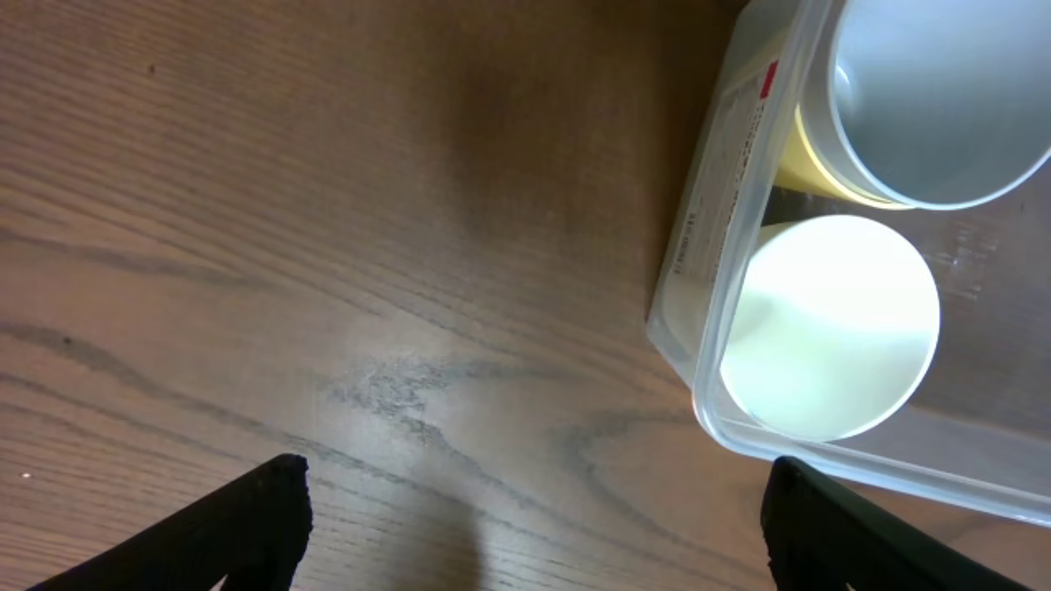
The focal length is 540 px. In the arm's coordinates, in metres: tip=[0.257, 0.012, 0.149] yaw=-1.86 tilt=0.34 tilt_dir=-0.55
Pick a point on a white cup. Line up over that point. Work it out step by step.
White cup: pixel (833, 334)
Going straight down, the gripper lands at: (496, 323)
Offset right in the image ≈ 0.123 m
Offset up in the image ≈ 0.008 m (measured in the arm's xy plane; from this camera angle, the point appears below the landing spot)
Image right, in the arm's axes = (cos(yaw), sin(yaw)) = (cos(-1.86), sin(-1.86)) = (-0.285, -0.958)
Image up, in the arm's axes = (-sin(yaw), cos(yaw)) = (0.958, -0.285)
Move = offset right × image right + offset up × image up = 0.123 × (-0.285, -0.958) + 0.008 × (0.958, -0.285) = (-0.027, -0.120) m
Goal = tip + move = (0.257, 0.012) + (-0.027, -0.120) = (0.230, -0.108) m
Length of the move = √((-0.027)² + (-0.120)²) = 0.123 m
Lined up already (within 0.02 m)? 0.123 ≥ 0.02, so no
